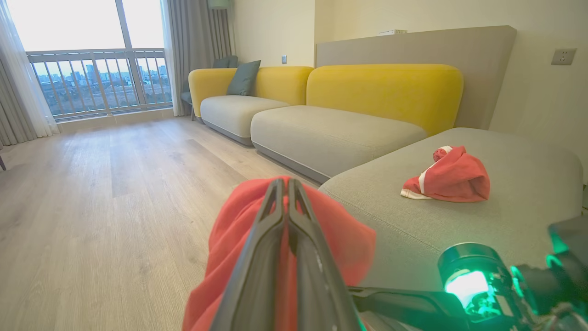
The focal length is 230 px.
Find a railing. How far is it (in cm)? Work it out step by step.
Position in the image: (97, 82)
Opposite edges: (96, 49), (103, 114)
Span in pixels = sqrt((103 - 96)**2 + (114 - 49)**2) = 65 px
Actual span ~ 86.2 cm
Distance = focal length * actual span / span in pixels = 230 * 86.2 / 65 = 305.0 cm
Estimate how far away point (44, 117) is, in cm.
249.8
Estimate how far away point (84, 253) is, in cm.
88.8
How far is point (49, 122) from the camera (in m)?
2.550
